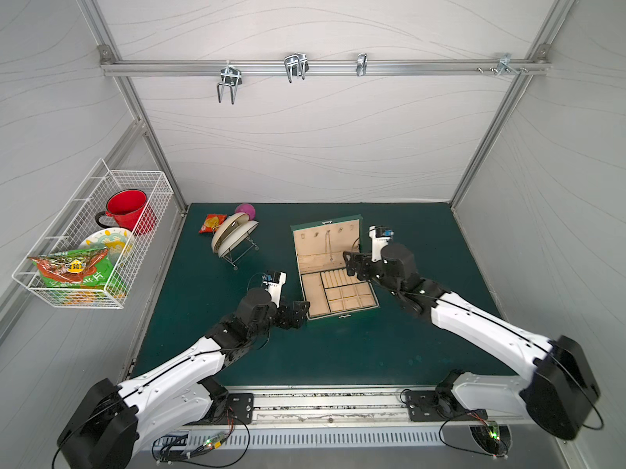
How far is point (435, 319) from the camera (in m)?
0.565
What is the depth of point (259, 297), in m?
0.640
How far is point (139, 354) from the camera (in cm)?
84.9
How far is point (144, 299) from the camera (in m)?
0.982
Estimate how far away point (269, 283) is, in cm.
72.4
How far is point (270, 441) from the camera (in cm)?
70.9
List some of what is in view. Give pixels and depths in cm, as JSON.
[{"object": "red snack packet", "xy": [212, 222], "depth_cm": 114.8}, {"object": "red mug", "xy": [130, 210], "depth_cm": 66.4}, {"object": "right base cable", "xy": [400, 394], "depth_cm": 75.9}, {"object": "pink ball", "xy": [247, 208], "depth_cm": 114.5}, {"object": "left base cable bundle", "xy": [173, 449], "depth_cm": 69.8}, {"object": "wire plate rack", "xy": [248, 243], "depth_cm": 107.8}]
